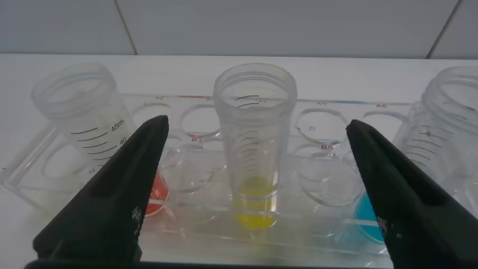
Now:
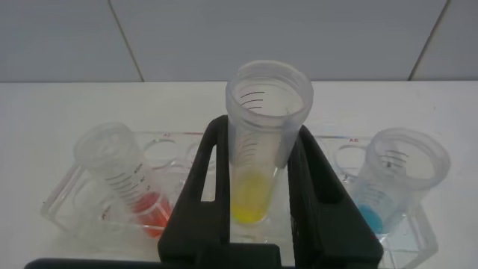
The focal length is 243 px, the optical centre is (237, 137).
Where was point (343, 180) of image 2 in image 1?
hidden
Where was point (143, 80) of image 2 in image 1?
[136, 53]
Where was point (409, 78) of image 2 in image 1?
[428, 57]
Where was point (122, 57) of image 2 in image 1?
[112, 26]
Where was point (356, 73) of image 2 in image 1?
[369, 49]
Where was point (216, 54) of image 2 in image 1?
[216, 24]
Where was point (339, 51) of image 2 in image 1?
[352, 23]
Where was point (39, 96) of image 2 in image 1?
[19, 68]
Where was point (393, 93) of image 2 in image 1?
[410, 71]
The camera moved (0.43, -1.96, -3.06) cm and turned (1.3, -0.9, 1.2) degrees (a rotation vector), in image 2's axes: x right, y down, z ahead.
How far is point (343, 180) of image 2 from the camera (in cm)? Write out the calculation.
Same point in image 1: hidden, so can't triangulate
Estimated depth ≈ 23.5 cm
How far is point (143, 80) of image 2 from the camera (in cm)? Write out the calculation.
Same point in image 1: (136, 53)
Lens distortion: small
With the camera's turn undone = (136, 53) rotated by (-1.3, 0.9, -1.2) degrees = (140, 62)
Shift in y = 62 - 80 = -18 px
Pixels from centre = 62 - 137 = -75 px
Depth = (focal length × move down - pixels from centre × move ahead) / shift = (243 × (-1.96) - (-75) × (-3.06)) / (-18) = (-476.28 - 229.5) / (-18) = -705.78 / (-18) = 39.2 cm
